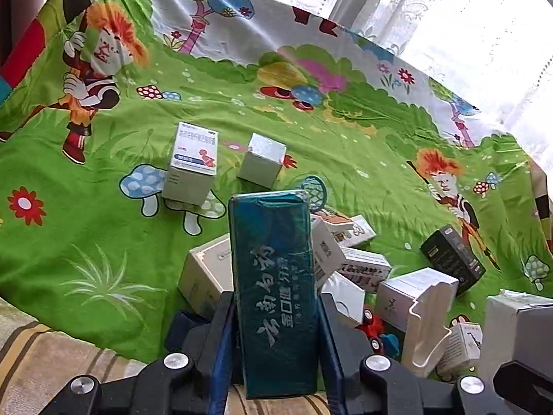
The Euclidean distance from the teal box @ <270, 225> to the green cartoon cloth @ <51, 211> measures 205 mm.
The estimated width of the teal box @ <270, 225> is 25 mm.
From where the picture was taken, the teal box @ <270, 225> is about 105 mm away.
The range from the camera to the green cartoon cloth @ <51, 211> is 209 mm.
